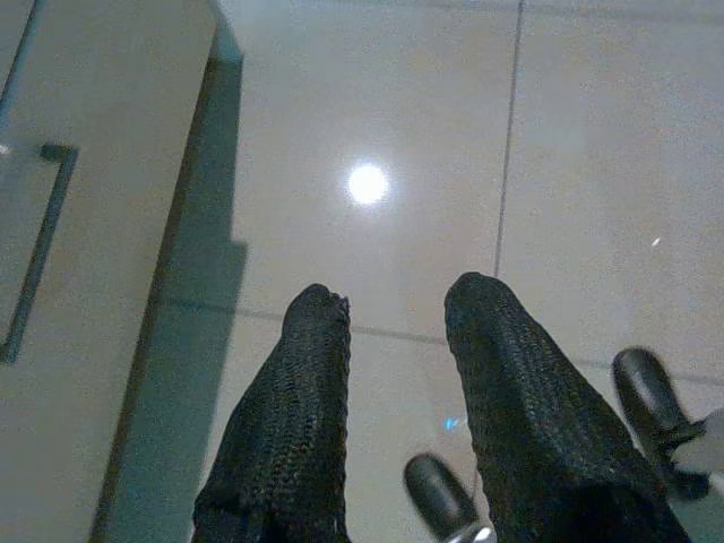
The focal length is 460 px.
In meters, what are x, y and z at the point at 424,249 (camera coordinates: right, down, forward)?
(0.089, -0.032, 0.702)

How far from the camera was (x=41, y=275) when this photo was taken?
15.25 inches

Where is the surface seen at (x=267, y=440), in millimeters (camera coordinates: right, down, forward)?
(-13, 23, 61)

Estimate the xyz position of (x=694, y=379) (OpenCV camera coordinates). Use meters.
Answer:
(0.451, 0.150, 0.631)

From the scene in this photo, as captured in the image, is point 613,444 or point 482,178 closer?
point 613,444

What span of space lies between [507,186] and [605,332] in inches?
10.17

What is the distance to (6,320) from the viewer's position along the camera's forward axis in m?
0.363

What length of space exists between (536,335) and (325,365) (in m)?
0.034

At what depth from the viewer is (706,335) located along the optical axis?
2.097 ft

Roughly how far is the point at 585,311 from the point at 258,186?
1.759ft

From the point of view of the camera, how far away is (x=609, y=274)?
0.673 meters

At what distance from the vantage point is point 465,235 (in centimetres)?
70.2

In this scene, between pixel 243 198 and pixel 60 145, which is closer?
pixel 60 145

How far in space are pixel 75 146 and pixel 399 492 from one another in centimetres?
55.5

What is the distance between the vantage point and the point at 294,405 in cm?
6.4

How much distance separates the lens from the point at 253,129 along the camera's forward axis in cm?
77.8

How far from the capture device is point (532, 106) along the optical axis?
0.745m

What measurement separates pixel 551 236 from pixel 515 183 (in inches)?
3.92

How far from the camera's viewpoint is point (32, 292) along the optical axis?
378 millimetres

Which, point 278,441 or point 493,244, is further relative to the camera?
point 493,244

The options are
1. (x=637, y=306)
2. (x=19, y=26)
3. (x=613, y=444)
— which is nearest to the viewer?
(x=613, y=444)

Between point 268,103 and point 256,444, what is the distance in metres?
0.804

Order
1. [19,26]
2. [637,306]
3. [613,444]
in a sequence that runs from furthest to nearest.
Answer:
[637,306] → [19,26] → [613,444]
